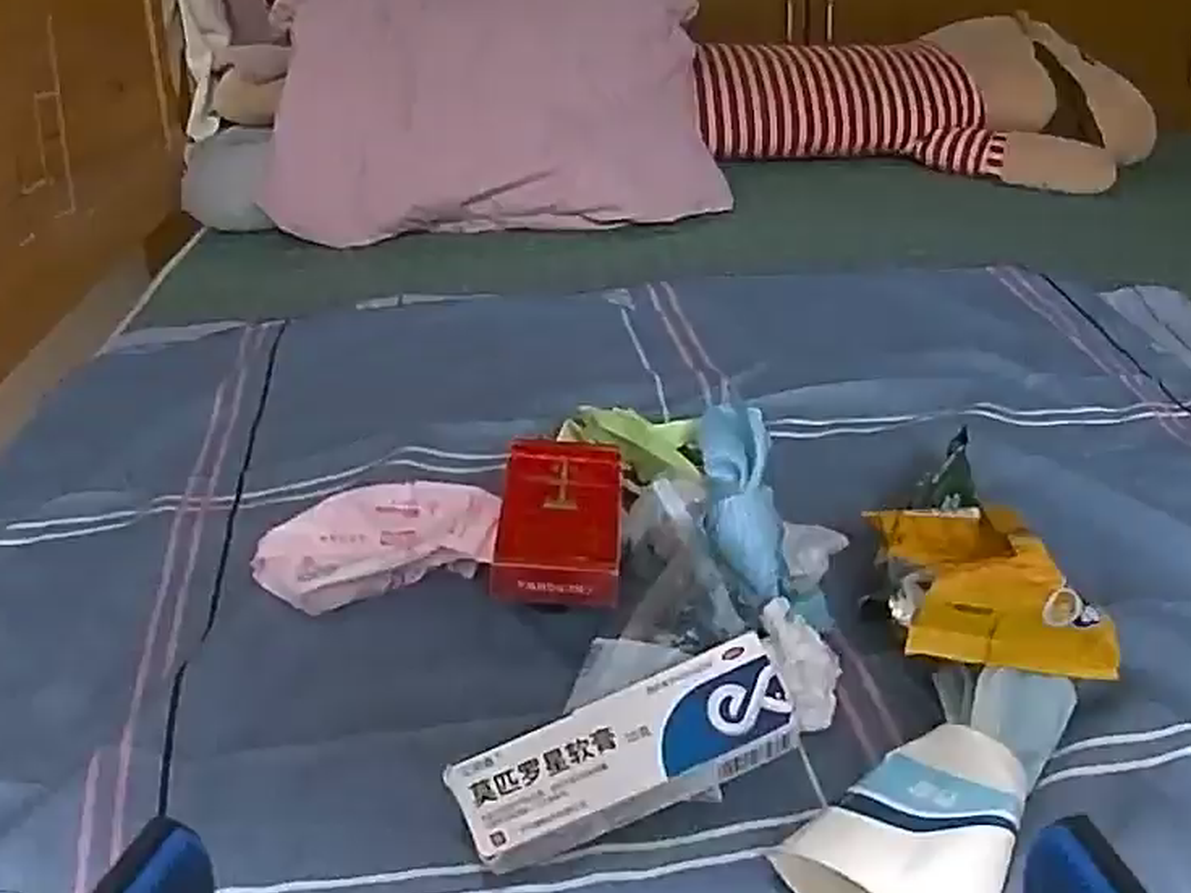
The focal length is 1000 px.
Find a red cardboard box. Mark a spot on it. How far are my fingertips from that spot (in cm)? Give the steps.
Where the fingertips would meet: pixel (613, 809), depth ≈ 13.1 cm
Red cardboard box: pixel (559, 521), depth ≈ 45.7 cm
Ahead = object depth - fingertip depth = 45.7 - 13.1 = 32.6 cm
Right of the fingertips ≈ -2.5 cm
Down from the fingertips ≈ -4.8 cm
Straight-line distance = √(ahead² + right² + down²) = √(32.6² + (-2.5)² + (-4.8)²) = 33.0 cm
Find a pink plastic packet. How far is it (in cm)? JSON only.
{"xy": [372, 554], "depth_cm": 49.5}
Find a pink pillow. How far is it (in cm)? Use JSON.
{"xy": [494, 101], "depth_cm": 98.9}
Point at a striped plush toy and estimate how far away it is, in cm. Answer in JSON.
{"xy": [898, 101], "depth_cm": 114.7}
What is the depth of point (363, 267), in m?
0.928
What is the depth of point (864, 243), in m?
0.937
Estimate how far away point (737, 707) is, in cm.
38.4
